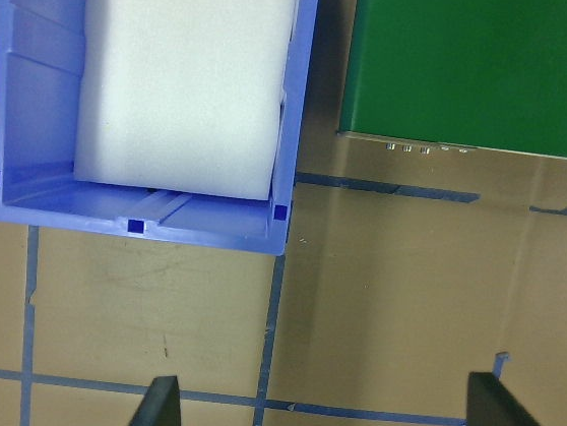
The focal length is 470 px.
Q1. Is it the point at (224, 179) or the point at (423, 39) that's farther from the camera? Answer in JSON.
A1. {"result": "point at (224, 179)"}

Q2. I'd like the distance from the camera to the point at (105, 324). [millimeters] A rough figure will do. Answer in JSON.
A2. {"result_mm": 480}

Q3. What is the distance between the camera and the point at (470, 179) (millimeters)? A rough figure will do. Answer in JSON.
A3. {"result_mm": 454}

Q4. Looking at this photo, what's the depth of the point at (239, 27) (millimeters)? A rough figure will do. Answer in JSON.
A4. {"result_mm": 398}

